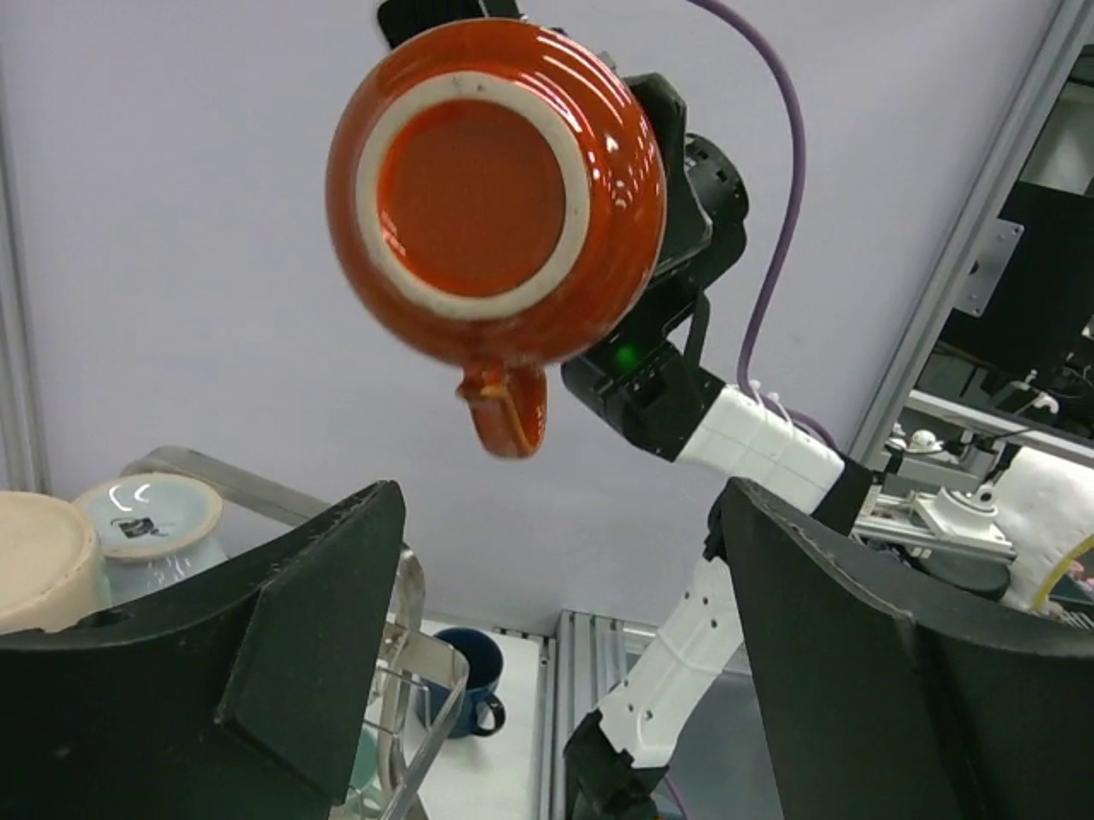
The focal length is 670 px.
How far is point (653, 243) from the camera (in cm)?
15.2
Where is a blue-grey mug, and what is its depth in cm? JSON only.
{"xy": [481, 718], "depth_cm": 71.4}
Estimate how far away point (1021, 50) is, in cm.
62.9
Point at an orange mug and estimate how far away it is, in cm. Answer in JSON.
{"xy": [496, 175], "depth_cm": 14.0}
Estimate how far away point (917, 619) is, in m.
0.07
